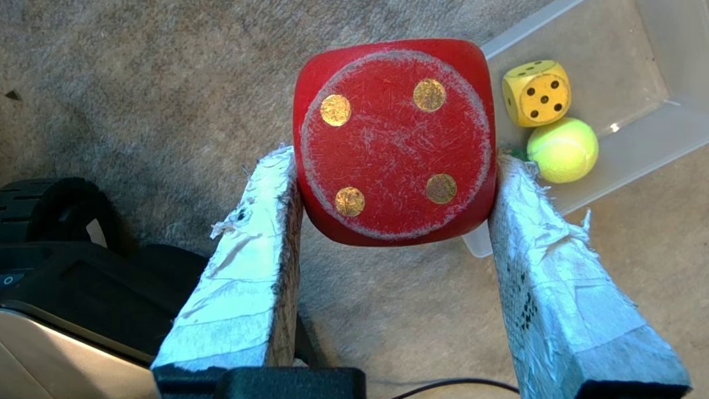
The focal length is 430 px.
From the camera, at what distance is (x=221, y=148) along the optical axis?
0.472 metres

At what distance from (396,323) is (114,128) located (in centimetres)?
41.2

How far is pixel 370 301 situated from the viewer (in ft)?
1.822

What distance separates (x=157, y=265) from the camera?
45.4cm

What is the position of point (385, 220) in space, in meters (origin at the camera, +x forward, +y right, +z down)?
(0.115, 0.008, 0.006)

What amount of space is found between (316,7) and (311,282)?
32.0 cm

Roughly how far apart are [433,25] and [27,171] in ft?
1.567

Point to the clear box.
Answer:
[706, 67]

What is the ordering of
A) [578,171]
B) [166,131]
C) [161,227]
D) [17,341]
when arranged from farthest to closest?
[161,227] > [166,131] > [578,171] > [17,341]

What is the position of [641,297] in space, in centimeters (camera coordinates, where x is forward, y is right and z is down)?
(55.2, 37.2, 12.7)

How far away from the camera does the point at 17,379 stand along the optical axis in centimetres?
28.9

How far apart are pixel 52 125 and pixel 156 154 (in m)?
0.114

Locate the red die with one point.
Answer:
(393, 141)

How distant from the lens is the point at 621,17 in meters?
0.405

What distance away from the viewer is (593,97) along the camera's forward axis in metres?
0.441

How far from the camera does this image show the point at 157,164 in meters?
0.482

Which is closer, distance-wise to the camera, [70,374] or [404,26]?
[70,374]

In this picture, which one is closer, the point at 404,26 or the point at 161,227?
the point at 404,26

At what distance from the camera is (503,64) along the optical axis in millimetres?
425
